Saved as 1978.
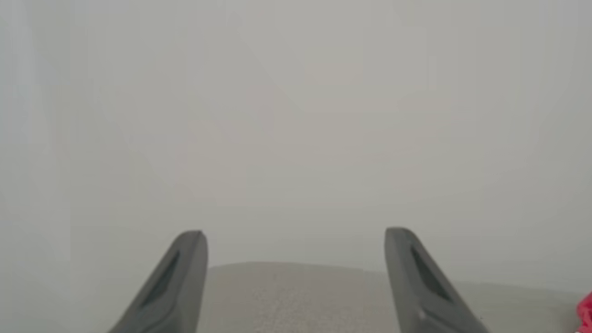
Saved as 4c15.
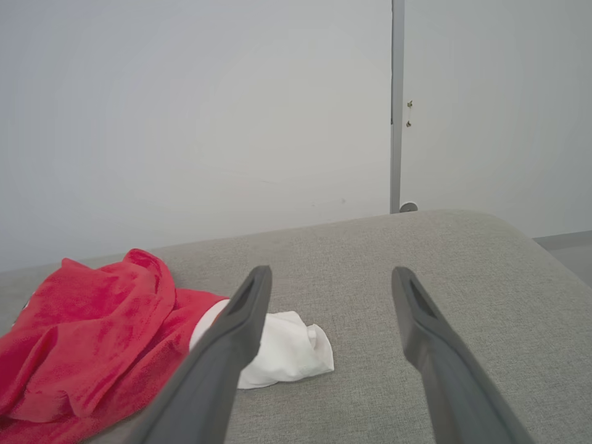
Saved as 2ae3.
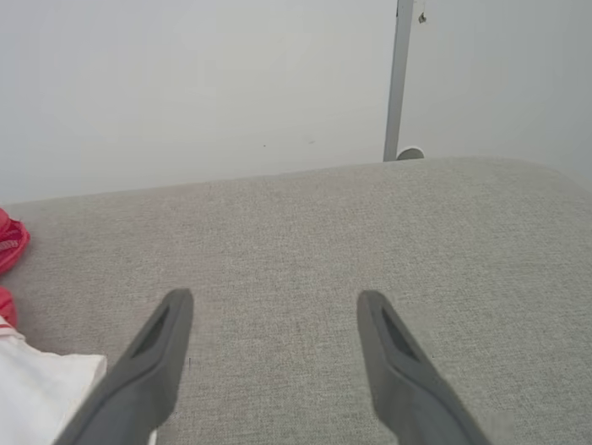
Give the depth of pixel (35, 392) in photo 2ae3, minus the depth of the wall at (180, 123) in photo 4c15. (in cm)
-37.9 centimetres
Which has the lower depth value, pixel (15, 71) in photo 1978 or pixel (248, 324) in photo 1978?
pixel (248, 324) in photo 1978
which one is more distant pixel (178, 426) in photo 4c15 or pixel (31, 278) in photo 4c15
pixel (31, 278) in photo 4c15
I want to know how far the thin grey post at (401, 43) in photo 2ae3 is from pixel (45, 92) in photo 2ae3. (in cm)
roughly 43.5 centimetres
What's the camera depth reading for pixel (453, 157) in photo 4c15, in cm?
roughly 64.4 centimetres
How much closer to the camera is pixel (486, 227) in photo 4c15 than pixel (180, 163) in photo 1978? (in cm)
28.8 centimetres
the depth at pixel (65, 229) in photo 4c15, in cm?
roughly 62.9 centimetres
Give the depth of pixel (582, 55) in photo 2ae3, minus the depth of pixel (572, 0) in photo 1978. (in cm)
10.3 centimetres
